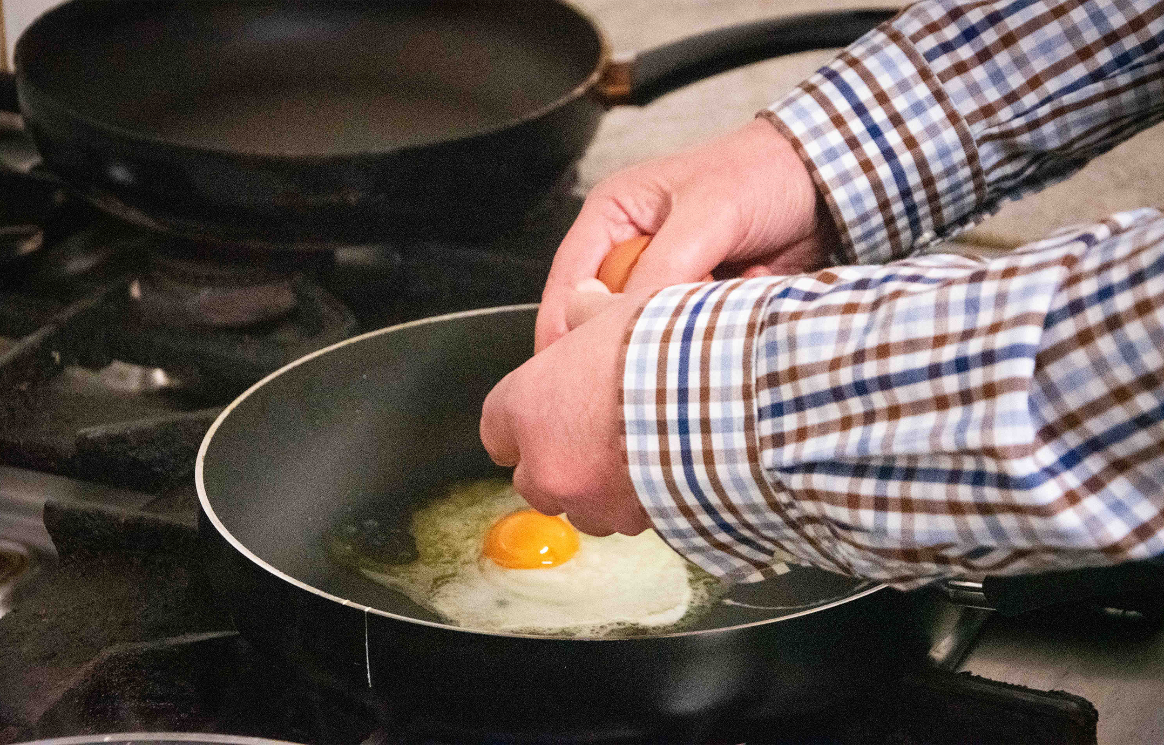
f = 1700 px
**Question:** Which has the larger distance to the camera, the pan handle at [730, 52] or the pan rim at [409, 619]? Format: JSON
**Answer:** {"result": "pan handle"}

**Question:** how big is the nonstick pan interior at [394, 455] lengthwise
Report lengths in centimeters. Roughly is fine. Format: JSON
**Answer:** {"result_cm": 28}

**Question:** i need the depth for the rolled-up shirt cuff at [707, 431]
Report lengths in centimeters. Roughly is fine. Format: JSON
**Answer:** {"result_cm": 52}

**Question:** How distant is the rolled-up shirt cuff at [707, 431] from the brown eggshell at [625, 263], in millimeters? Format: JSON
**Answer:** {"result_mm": 112}

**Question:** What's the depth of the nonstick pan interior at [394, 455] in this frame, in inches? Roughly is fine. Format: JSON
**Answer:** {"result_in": 29}

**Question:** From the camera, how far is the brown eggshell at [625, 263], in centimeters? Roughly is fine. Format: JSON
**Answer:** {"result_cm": 62}

